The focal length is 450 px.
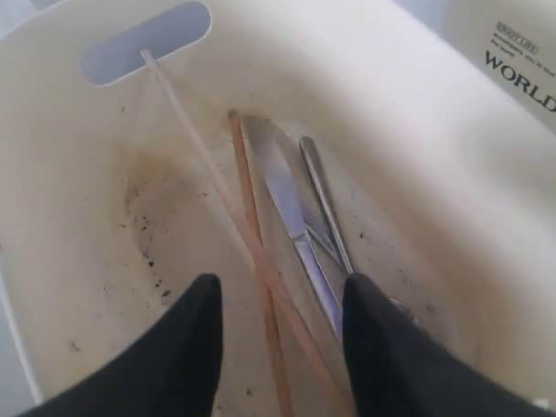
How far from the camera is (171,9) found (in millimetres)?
242

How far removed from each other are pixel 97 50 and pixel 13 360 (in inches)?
7.88

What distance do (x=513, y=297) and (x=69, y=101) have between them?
237 millimetres

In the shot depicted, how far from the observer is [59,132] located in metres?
0.234

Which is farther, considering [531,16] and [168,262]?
[168,262]

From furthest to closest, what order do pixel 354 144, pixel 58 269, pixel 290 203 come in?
pixel 290 203 → pixel 354 144 → pixel 58 269

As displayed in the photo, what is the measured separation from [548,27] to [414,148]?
9.2 centimetres

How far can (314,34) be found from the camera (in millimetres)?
244

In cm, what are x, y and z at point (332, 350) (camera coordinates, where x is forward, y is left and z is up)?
(26.8, -3.2, -8.3)

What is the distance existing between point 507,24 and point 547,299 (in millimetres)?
155

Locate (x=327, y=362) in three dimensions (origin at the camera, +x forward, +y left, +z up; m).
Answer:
(0.265, -0.029, -0.088)

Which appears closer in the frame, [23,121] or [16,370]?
[23,121]

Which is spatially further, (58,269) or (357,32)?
(357,32)

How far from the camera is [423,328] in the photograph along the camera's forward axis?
269 millimetres

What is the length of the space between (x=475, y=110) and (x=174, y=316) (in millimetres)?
144

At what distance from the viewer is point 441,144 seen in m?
0.206

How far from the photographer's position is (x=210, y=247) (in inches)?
11.98

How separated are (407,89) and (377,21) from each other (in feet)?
0.110

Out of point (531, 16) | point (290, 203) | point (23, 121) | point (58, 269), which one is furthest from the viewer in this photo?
point (290, 203)

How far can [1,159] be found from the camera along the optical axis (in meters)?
0.186

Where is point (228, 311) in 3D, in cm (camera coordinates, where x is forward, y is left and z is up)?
(28.4, 3.1, -6.4)

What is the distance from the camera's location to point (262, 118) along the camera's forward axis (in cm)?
33.6

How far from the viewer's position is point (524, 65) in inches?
10.06
